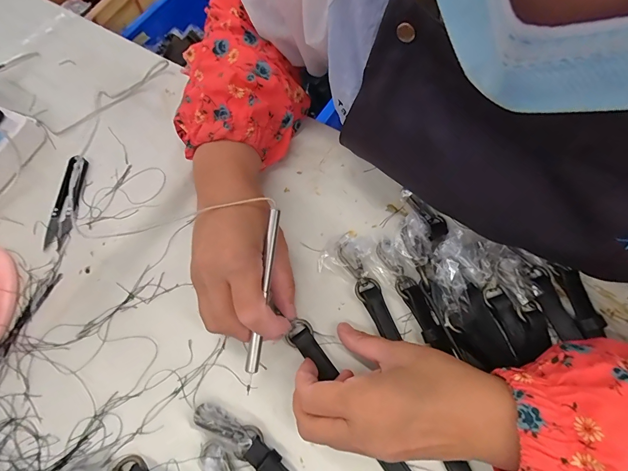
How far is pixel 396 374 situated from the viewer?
8.96 inches

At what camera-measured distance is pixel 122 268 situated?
313 millimetres

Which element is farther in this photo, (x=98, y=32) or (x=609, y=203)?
(x=98, y=32)

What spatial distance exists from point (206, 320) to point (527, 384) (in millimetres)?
217

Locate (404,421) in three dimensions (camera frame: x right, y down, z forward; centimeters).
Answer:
(5.4, 11.2, 20.9)

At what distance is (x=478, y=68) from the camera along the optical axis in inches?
3.85

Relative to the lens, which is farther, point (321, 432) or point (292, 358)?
point (292, 358)

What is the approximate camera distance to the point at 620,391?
0.188 meters

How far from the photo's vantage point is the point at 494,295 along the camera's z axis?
0.293m

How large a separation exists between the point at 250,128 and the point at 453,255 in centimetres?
20.5

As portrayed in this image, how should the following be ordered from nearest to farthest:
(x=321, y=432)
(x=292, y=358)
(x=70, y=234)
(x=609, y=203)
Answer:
(x=609, y=203) → (x=321, y=432) → (x=292, y=358) → (x=70, y=234)

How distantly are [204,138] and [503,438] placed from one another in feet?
0.984

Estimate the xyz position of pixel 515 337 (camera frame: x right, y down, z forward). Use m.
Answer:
(0.162, 0.082, 0.279)

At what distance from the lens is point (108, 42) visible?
16.40 inches

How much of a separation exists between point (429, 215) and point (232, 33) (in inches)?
9.85

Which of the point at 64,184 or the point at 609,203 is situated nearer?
the point at 609,203

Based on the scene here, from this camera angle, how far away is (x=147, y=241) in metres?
0.325

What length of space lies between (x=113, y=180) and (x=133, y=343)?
0.170 m

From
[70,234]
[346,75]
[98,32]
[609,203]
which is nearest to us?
[609,203]

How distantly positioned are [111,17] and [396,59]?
107.7cm

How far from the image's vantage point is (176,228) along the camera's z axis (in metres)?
0.333

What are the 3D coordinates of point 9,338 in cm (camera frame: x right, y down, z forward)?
(-26.0, 8.8, 29.4)

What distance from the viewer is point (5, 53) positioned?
16.57 inches
